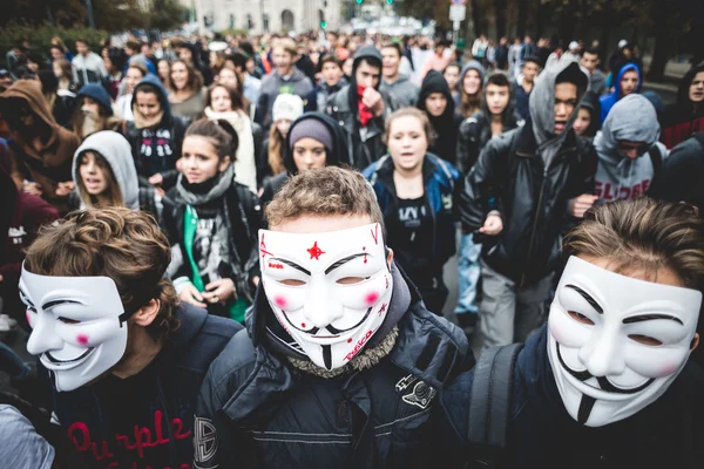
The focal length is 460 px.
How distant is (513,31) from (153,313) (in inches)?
1441

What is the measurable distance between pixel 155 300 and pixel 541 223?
2.18 metres

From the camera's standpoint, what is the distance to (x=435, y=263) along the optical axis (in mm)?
3127

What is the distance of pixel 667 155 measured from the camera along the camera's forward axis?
3314 millimetres

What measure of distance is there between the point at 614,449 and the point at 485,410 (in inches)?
14.9

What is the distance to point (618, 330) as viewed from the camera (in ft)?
4.00

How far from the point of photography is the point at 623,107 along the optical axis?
9.70ft

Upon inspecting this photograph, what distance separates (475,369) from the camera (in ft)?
4.85

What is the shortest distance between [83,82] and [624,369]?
1153 centimetres

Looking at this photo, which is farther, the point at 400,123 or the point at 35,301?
the point at 400,123

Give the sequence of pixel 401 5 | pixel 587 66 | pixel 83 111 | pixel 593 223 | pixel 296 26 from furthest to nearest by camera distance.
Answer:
pixel 296 26 > pixel 401 5 > pixel 587 66 > pixel 83 111 > pixel 593 223

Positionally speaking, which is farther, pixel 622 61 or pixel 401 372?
pixel 622 61

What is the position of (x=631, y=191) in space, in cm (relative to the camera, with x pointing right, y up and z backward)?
(196, 30, -324)

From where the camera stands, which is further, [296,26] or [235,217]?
[296,26]

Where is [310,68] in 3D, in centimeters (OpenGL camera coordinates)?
(-96, 384, -1072)

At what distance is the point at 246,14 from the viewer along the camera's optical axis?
78000mm

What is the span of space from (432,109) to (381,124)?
525 mm

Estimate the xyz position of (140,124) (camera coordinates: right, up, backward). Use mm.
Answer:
(-2011, 1042, -4398)

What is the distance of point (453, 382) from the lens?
1.54 metres

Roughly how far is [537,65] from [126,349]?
23.3 feet

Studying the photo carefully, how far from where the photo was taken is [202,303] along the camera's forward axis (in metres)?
2.57

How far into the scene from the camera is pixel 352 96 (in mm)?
4742

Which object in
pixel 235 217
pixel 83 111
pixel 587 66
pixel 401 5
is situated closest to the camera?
pixel 235 217
